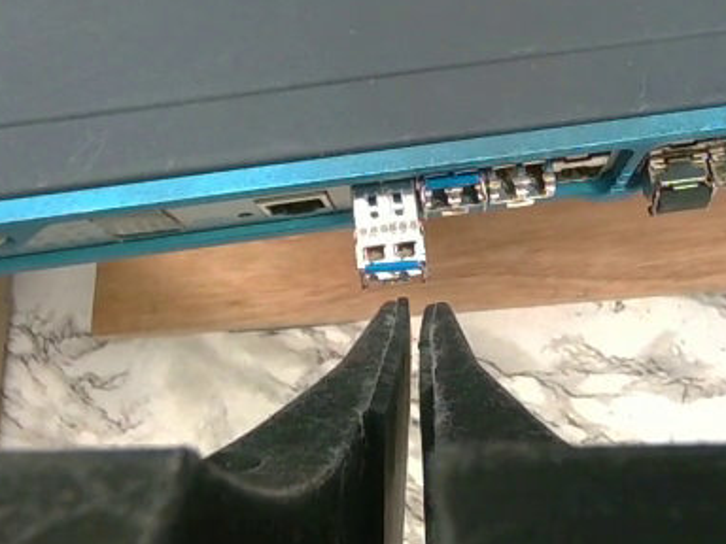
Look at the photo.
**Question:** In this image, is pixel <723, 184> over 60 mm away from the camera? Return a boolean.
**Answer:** true

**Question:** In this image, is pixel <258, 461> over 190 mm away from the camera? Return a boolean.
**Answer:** false

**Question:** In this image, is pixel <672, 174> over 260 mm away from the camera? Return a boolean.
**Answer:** false

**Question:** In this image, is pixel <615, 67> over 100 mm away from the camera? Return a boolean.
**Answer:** true

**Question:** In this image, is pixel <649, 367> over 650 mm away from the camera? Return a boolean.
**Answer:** false

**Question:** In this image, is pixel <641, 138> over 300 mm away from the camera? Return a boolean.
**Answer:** false

